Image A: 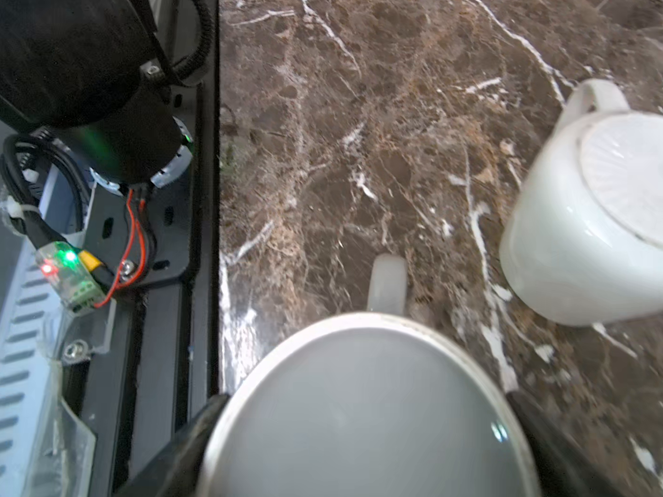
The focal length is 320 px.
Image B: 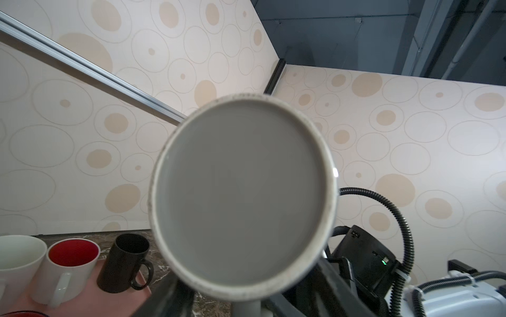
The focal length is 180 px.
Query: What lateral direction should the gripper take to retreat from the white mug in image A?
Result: Left
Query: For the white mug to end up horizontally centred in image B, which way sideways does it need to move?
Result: Right
